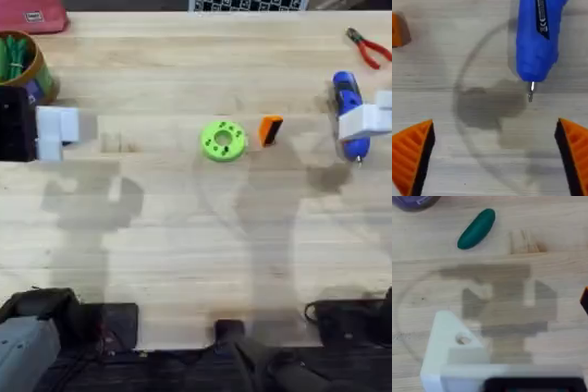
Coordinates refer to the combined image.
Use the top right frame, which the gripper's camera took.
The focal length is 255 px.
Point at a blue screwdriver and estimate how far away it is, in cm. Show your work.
Location: (538, 35)
Edge pixels: (515, 44), (557, 47)
Span in the image = √((557 − 515)² + (47 − 44)²) = 42 px
Real span ≈ 4.5 cm
Depth = focal length × real span / span in the image = 255 × 4.5 / 42 = 27.3 cm
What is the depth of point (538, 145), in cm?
34.0
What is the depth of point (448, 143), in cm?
34.8
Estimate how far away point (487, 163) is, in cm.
35.1
